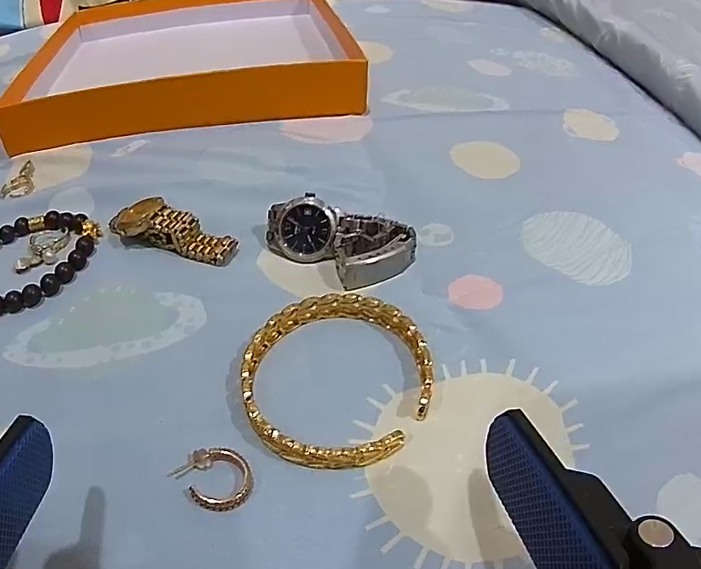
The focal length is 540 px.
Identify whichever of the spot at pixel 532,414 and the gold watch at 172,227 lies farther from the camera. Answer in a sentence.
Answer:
The more distant is the gold watch at 172,227.
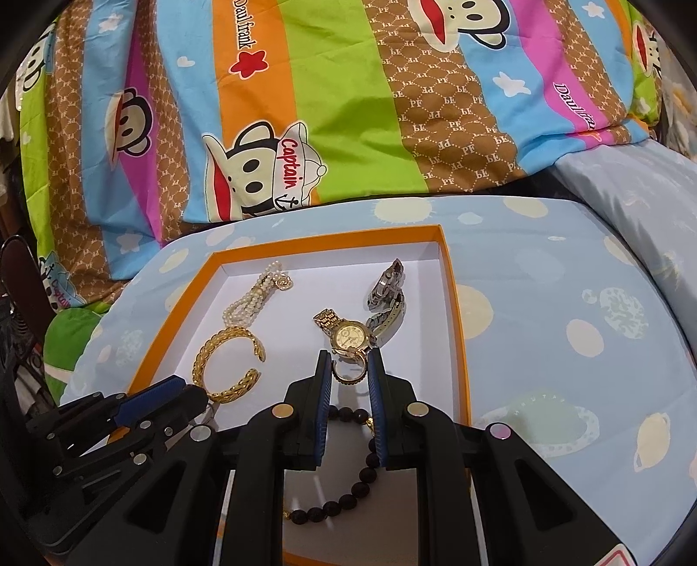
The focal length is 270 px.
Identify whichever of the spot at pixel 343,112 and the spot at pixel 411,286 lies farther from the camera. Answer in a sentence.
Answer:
The more distant is the spot at pixel 343,112.
